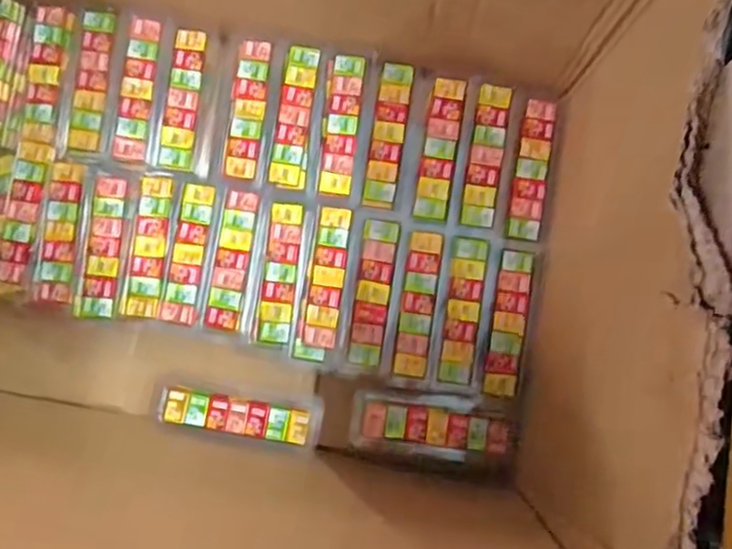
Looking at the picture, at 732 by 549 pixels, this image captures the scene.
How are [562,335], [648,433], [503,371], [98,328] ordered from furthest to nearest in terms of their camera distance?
1. [98,328]
2. [503,371]
3. [562,335]
4. [648,433]

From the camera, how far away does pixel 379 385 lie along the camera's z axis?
0.528 metres

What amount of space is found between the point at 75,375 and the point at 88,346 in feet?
0.096

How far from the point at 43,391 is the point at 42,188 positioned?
18.2 cm

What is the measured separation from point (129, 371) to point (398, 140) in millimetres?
320

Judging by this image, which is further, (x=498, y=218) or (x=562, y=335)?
(x=498, y=218)

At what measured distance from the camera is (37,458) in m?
0.466

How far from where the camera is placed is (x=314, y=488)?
1.548 ft

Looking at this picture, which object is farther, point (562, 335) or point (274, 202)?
point (274, 202)

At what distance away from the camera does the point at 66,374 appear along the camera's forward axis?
22.69 inches

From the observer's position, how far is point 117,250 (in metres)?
0.547

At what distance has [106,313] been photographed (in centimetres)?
54.0

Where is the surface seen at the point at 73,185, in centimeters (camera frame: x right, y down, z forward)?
(-25.2, -7.7, 55.0)

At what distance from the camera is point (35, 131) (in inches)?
22.01

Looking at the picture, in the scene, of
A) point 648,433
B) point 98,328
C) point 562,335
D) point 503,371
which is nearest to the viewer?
point 648,433

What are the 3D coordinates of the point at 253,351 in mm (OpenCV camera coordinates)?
(-103, 71, 582)

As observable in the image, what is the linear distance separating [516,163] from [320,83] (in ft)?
0.607

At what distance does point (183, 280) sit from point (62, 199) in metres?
0.125

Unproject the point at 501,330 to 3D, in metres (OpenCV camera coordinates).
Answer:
(0.113, 0.047, 0.528)

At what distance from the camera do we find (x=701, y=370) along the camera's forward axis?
268 millimetres

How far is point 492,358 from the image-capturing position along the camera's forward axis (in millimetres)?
526

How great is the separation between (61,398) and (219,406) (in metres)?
0.159
